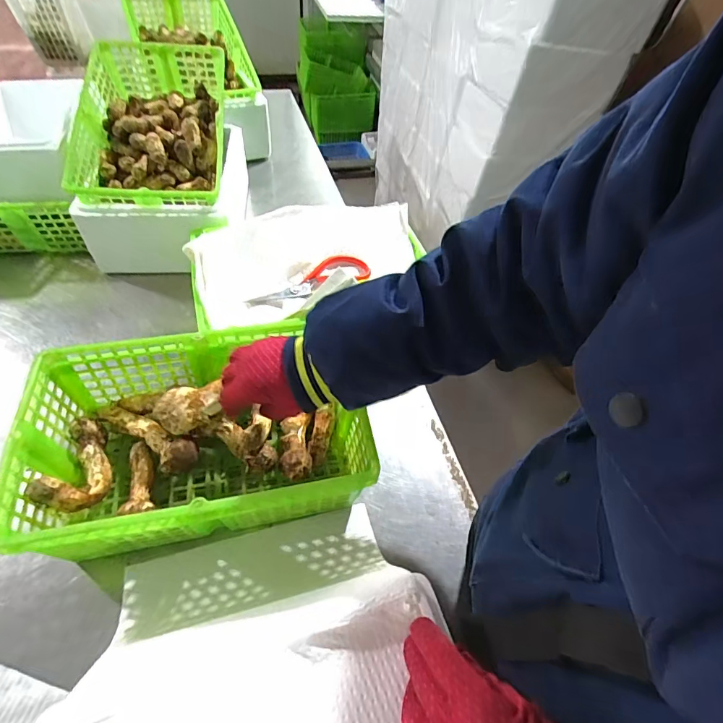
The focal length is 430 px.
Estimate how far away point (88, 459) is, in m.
0.434
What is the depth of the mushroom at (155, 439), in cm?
49.0
